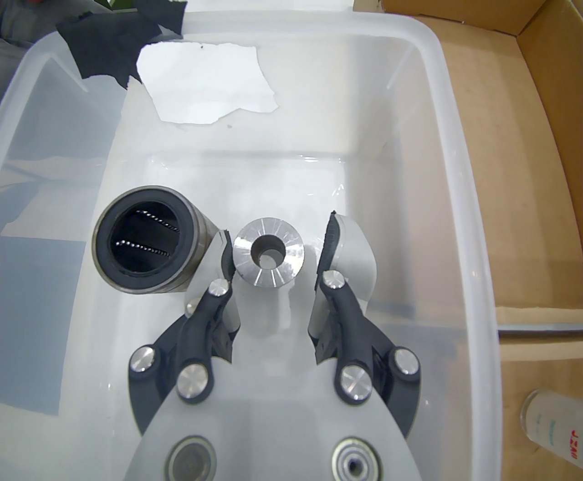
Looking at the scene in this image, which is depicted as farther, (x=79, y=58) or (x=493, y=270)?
(x=493, y=270)

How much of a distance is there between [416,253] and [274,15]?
0.123 metres

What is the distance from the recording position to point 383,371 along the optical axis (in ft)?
0.223

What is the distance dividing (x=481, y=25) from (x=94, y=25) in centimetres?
37.4

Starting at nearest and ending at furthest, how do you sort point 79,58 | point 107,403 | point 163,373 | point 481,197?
1. point 163,373
2. point 79,58
3. point 107,403
4. point 481,197

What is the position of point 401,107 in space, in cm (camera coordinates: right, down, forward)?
(5.9, -6.3, 10.7)

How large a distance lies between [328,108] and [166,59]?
95 millimetres

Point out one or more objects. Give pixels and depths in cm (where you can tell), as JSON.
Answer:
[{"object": "larger black-lined sleeve", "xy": [146, 240], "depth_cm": 11.8}, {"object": "small metal ring", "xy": [268, 258]}]

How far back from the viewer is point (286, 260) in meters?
0.115

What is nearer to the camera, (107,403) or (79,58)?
(79,58)

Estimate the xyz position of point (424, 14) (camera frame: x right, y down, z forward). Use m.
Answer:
(0.158, -0.246, 0.221)

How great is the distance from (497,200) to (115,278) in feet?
0.892

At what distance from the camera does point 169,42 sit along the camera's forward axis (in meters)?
0.100

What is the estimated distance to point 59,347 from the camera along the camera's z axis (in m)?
0.143

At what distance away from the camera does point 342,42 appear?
0.099m

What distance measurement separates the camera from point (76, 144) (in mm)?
129

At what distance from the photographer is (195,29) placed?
9.6cm

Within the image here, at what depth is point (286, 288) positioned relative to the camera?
163mm
